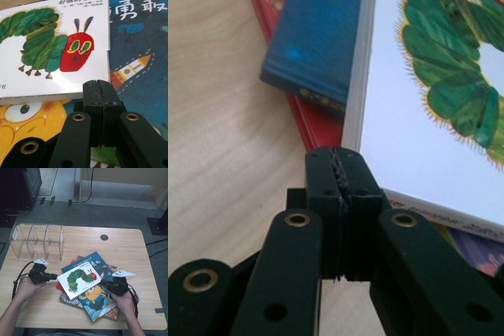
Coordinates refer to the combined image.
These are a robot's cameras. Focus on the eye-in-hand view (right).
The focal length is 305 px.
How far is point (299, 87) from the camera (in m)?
0.128
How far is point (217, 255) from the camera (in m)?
0.119
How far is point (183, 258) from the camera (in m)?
0.115
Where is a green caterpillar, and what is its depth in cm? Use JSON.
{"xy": [459, 126], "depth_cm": 13.0}
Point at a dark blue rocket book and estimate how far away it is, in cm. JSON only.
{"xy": [315, 49], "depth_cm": 13.6}
